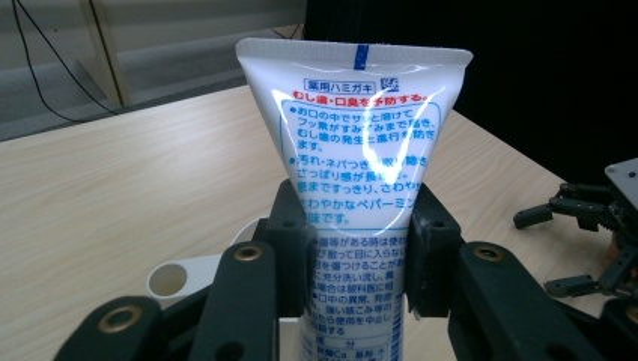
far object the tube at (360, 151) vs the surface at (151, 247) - the surface at (151, 247)
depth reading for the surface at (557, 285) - 31.2 cm
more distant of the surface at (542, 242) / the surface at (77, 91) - the surface at (77, 91)
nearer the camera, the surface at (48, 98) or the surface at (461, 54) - the surface at (461, 54)
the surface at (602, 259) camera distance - 37.8 cm
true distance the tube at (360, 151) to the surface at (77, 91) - 168.3 cm
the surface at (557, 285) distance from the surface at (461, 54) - 33.0 cm
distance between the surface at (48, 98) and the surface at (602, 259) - 173.8 cm
